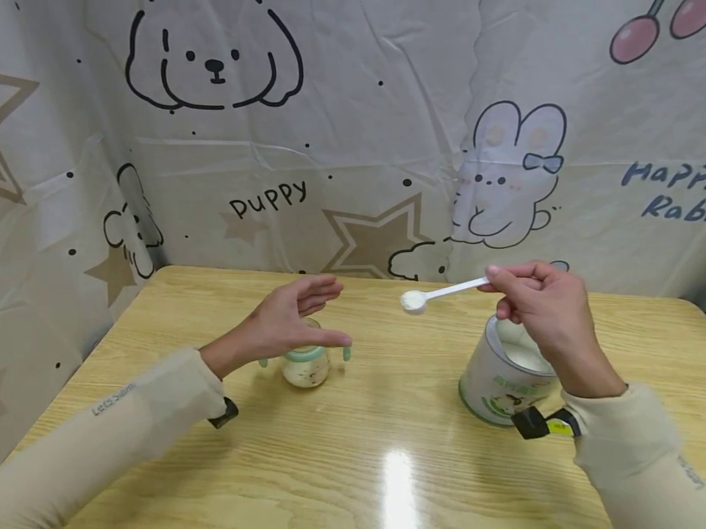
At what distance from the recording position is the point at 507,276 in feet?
1.177

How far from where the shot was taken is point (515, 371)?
1.287ft

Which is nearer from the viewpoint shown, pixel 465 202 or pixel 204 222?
pixel 465 202

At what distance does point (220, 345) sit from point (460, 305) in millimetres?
437

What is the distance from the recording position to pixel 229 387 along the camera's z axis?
0.499 metres

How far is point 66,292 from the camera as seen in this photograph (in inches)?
19.37

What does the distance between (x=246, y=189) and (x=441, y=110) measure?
0.328m

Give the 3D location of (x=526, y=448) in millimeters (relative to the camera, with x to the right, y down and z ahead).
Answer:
(212, 250, 445)

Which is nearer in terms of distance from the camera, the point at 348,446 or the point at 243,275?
the point at 348,446

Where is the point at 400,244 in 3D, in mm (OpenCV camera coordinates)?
(84, -40, 640)

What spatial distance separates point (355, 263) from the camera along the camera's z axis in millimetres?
673

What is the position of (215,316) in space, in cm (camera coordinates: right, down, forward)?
(-23.4, 9.9, 60.9)

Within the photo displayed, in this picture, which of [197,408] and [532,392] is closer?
[197,408]

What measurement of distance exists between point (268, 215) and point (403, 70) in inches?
12.63

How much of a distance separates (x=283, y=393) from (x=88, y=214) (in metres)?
0.396

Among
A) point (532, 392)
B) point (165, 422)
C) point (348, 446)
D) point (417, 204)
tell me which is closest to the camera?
point (165, 422)

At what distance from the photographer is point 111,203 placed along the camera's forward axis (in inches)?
22.56

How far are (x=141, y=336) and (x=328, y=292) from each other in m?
0.344

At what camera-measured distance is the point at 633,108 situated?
0.479m

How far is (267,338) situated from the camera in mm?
347

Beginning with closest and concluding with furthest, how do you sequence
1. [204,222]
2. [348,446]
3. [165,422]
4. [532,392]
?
1. [165,422]
2. [532,392]
3. [348,446]
4. [204,222]

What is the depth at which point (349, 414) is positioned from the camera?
0.481 meters

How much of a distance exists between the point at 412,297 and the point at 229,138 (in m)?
0.387
